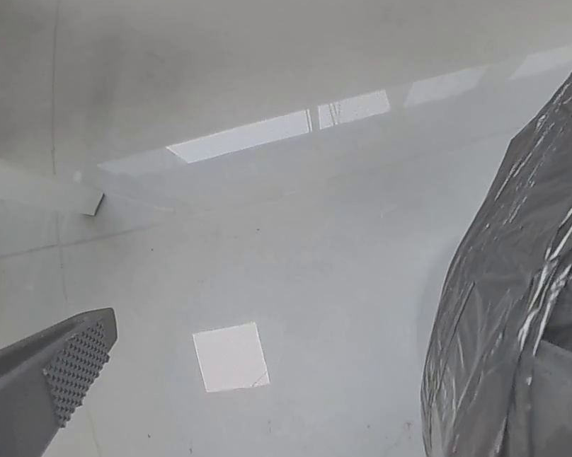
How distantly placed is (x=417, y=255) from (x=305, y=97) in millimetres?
181

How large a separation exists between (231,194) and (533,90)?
32.5cm

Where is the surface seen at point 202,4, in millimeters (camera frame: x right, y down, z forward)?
(-98, -252, 359)

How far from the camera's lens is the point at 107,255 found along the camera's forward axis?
35.3 centimetres

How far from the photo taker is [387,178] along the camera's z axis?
0.327 metres

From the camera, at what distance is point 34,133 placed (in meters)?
0.374

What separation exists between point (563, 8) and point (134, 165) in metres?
0.519

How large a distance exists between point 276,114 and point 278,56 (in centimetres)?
6.5

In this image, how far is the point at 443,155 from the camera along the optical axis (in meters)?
0.323

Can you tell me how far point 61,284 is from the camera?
35.8 cm

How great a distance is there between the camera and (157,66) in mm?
361

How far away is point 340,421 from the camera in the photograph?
31.7 cm

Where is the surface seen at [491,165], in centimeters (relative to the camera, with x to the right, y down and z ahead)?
(19.6, -5.3, 31.8)

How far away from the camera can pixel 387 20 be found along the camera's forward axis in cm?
33.5

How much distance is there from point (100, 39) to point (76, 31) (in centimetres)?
4.7

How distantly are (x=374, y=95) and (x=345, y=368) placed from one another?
253 mm

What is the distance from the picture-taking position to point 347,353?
1.053ft

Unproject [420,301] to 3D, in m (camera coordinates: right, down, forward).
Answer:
(0.117, 0.066, 0.317)
